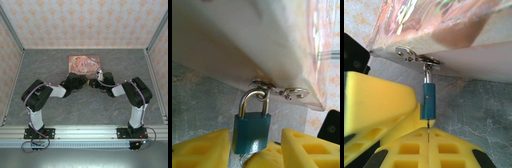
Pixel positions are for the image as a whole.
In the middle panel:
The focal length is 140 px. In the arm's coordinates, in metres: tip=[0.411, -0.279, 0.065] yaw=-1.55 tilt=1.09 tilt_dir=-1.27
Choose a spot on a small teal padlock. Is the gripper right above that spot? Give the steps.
Small teal padlock: at (250, 133)
Where the gripper would land: (255, 135)
Gap right in the image ~ -0.007 m
Gap up in the image ~ 0.005 m
Image right, in the arm's axes = (cos(yaw), sin(yaw)) = (cos(-1.55), sin(-1.55)) = (0.021, -1.000)
Image up, in the arm's axes = (-sin(yaw), cos(yaw)) = (1.000, 0.021)
Move = gap right * image right + gap up * image up = -0.007 * (0.021, -1.000) + 0.005 * (1.000, 0.021) = (0.005, 0.007) m
New position = tip + move = (0.411, -0.279) + (0.005, 0.007) = (0.416, -0.272) m
Distance to move = sqrt(0.005**2 + 0.007**2) = 0.009 m
Lined up (within 0.02 m)? 0.009 < 0.02, so yes
